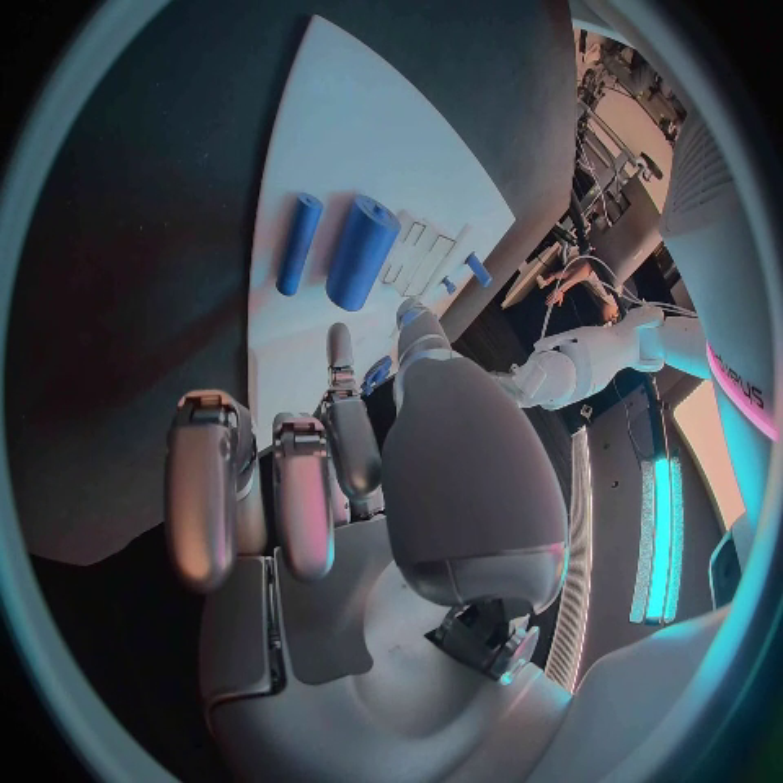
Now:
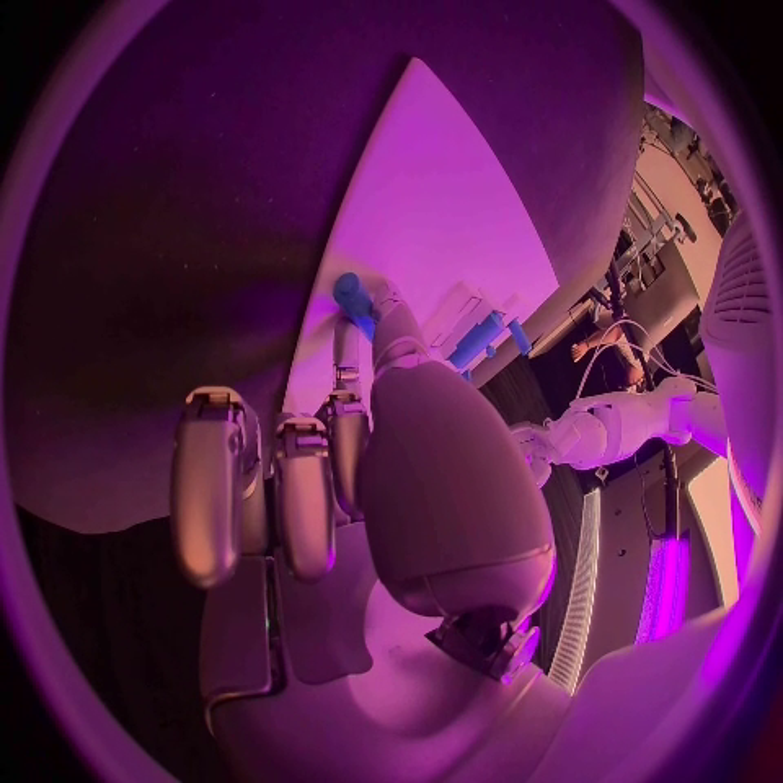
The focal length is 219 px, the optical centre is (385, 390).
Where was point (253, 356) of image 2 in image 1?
[209, 314]
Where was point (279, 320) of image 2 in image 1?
[227, 273]
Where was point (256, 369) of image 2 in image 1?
[214, 328]
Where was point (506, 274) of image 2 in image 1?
[451, 204]
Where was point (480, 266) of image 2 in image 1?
[419, 196]
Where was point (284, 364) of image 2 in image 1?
[240, 320]
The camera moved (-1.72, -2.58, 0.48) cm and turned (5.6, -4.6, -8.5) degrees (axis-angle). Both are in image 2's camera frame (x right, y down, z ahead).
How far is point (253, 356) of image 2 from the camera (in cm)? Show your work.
In image 1: (209, 314)
Lens distortion: too large to triangulate
Depth ~ 11.4 cm
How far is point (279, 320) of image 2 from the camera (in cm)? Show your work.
In image 1: (227, 273)
Lens distortion: too large to triangulate
Depth ~ 10.6 cm
